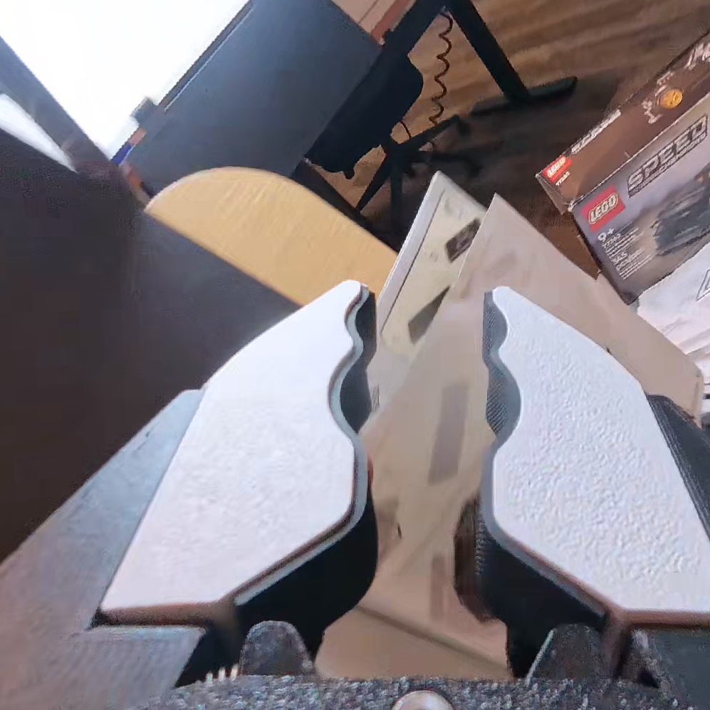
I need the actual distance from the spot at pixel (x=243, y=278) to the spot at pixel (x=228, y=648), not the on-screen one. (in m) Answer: 0.178 metres.
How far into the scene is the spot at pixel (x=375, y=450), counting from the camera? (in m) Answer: 0.194 metres.
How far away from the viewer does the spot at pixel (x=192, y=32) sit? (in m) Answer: 0.313 metres.
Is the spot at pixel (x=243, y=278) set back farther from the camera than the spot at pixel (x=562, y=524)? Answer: Yes.
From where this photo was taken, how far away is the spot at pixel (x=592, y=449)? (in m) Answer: 0.079 metres.
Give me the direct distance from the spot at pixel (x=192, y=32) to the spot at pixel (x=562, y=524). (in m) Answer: 0.328 metres.
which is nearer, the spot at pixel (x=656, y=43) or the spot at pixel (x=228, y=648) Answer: The spot at pixel (x=228, y=648).
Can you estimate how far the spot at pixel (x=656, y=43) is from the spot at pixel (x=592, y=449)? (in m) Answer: 2.378 metres.
